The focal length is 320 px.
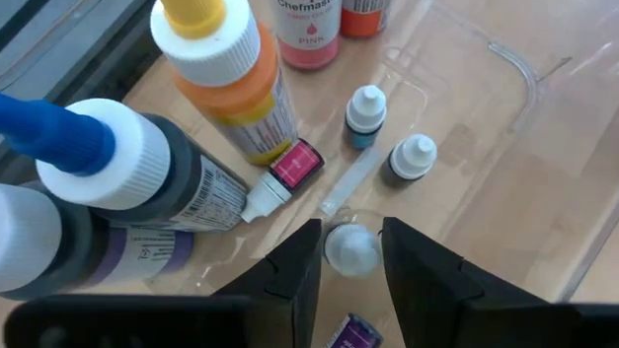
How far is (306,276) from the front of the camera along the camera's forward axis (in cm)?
7.2

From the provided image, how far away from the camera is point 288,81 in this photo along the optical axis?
19.5 cm

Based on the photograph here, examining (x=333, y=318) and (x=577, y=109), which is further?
(x=577, y=109)

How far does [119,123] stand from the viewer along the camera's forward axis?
8.2 cm

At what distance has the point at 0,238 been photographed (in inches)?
2.88

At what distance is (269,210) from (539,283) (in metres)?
0.144

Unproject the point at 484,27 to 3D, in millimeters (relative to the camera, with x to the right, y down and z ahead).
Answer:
(109, -92, 198)

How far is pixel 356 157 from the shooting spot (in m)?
0.181

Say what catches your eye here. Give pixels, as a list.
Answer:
- tiny purple pale-capped bottle (351, 246)
- clear plastic tub (548, 183)

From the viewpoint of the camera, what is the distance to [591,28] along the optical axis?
194 millimetres

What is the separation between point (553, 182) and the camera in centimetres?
17.4

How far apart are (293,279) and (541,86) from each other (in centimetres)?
20.1

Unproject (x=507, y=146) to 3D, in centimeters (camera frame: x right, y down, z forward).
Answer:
(11.3, -1.6, 18.0)

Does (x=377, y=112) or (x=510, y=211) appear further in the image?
(x=510, y=211)

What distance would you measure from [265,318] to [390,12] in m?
0.212

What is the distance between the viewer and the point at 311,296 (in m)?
0.081

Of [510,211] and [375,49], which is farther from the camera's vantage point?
[375,49]

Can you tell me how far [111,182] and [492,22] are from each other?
0.736ft
